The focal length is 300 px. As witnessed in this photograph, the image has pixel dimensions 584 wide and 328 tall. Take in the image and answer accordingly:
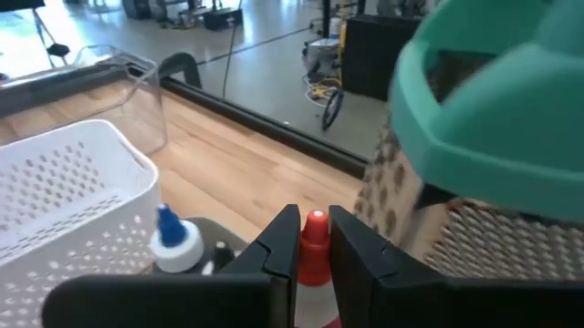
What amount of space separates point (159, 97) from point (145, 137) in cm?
5.5

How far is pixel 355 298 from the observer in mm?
72

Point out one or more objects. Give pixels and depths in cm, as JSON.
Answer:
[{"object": "blue-capped bottle", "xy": [173, 239], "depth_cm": 15.9}, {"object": "small orange bottle", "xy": [314, 260], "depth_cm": 9.1}]

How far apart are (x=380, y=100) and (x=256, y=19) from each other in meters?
2.96

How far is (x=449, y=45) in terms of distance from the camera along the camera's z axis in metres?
0.15

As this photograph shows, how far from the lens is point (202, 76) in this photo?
2.84 meters

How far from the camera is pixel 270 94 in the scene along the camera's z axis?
2.52 m

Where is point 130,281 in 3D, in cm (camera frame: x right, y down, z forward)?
(-1.9, 1.4, 3.4)

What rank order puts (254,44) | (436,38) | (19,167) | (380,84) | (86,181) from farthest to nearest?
(254,44) → (380,84) → (86,181) → (19,167) → (436,38)

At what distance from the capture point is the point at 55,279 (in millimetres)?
195

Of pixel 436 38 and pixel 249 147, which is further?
pixel 249 147

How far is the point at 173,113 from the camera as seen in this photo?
1.604ft

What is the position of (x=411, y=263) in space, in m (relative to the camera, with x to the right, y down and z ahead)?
(0.026, 0.021, 0.063)

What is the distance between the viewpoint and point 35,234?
28.7 centimetres

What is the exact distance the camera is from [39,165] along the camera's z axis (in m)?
0.28

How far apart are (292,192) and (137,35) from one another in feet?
14.76

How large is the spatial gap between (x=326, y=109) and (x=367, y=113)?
0.34 m
